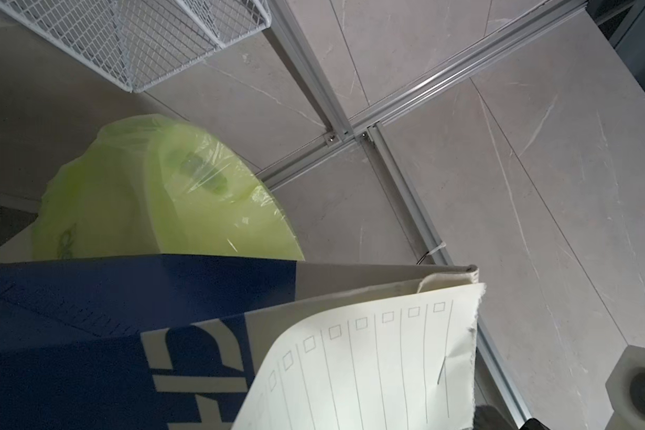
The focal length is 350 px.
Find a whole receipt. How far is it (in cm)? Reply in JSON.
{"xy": [365, 376], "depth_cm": 12.5}
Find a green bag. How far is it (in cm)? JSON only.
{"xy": [158, 191], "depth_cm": 22.4}
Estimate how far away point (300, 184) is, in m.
0.759
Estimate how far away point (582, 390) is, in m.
0.601
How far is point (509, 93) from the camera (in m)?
0.702
